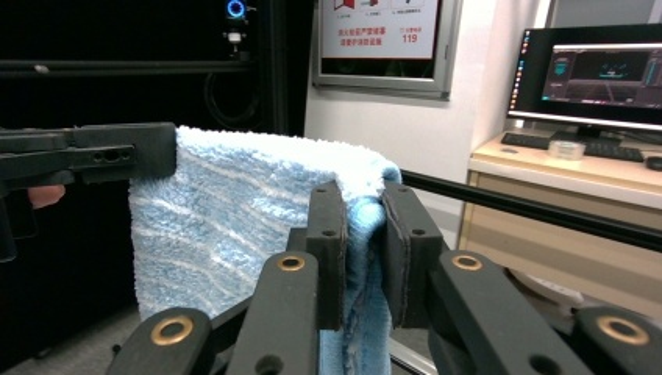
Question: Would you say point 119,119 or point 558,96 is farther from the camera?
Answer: point 558,96

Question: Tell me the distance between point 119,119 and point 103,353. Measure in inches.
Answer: approx. 35.6 inches

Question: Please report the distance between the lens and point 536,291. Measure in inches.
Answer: approx. 61.8 inches

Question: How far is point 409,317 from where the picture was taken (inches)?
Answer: approx. 3.2 inches

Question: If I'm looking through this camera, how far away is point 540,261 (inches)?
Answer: approx. 47.1 inches

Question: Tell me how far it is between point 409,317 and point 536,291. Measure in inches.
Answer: approx. 71.6 inches

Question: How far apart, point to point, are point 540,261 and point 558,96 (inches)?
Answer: approx. 26.3 inches

